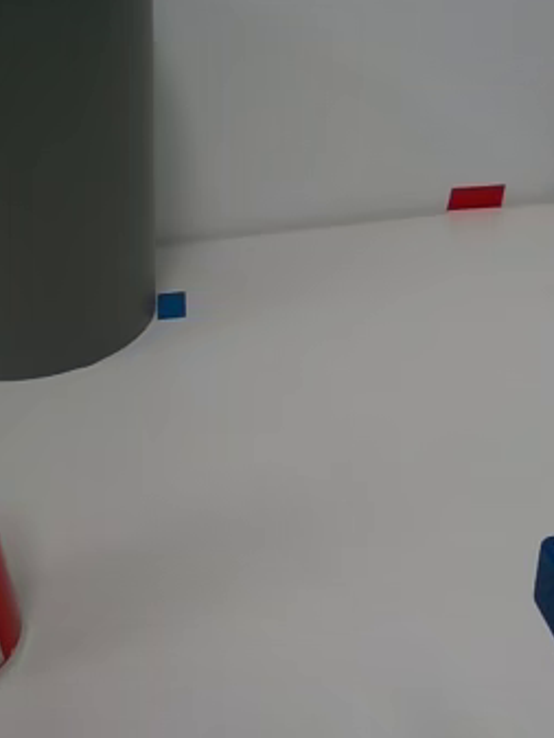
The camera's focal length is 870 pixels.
Say how far the surface at [432, 233] is from the surface at [419, 406].
23.6 centimeters

What is the distance between the surface at [467, 44] and the surface at [362, 277], measured point to point?
18.8 centimeters

How far away does the surface at [432, 233] sit from the point where this was shot?
65.5 centimeters

